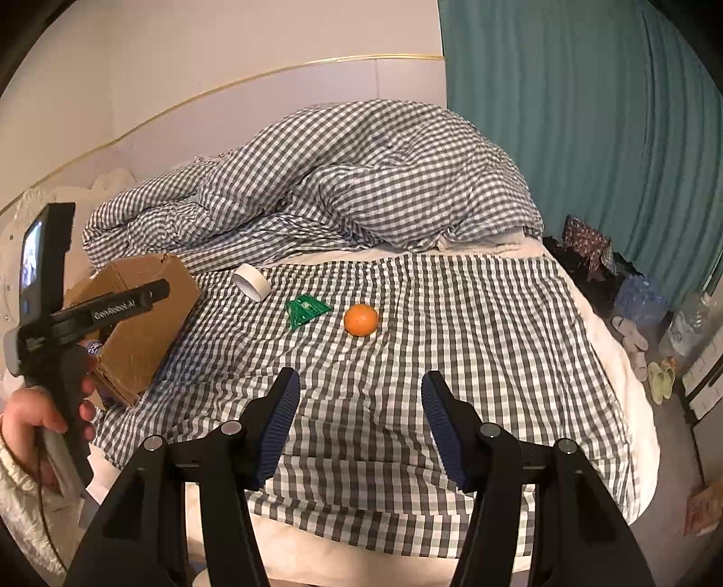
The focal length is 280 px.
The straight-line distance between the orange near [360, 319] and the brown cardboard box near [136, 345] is 383 mm.
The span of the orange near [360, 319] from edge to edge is 55 mm.
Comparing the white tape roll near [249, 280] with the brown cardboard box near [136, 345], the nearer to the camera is the brown cardboard box.
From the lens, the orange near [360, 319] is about 437 mm away.
